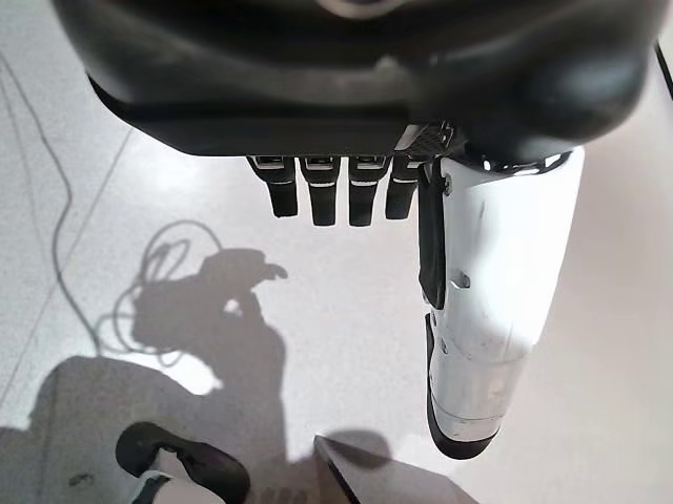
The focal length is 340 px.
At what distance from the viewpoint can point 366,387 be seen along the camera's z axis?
0.555 meters

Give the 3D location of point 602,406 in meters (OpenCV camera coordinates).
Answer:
(0.564, 0.350, 0.733)

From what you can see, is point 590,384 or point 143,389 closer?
point 143,389

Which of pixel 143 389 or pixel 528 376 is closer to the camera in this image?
pixel 143 389

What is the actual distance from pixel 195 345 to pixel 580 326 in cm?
80.5

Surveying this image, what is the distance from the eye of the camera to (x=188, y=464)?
42.7cm

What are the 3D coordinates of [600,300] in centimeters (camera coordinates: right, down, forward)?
(62.1, 13.2, 81.3)

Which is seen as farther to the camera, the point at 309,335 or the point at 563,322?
the point at 563,322

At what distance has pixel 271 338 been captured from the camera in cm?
52.0

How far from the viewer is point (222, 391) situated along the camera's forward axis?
1.565ft

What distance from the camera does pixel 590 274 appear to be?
81.9cm

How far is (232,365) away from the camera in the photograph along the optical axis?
49.0cm

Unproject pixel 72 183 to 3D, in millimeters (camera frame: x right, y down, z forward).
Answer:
(-376, -88, 472)

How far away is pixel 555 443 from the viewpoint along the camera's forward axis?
666 millimetres

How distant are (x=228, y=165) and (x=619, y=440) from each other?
0.975m

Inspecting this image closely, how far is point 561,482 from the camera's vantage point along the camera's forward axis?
2.116 feet

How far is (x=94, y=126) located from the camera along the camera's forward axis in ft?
1.641

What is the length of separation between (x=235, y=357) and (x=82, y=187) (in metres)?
0.320

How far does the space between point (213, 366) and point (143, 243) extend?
0.203 metres

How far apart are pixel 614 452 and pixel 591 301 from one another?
1.043 ft

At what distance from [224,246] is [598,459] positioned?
85.0cm
